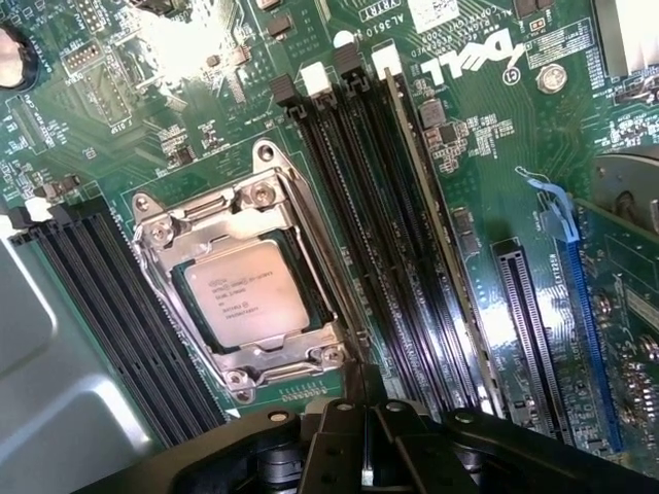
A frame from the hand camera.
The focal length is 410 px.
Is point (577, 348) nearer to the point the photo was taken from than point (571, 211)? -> No.
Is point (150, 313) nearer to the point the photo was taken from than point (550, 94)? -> No.
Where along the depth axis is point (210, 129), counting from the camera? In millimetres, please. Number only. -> 146
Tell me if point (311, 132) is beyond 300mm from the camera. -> No.
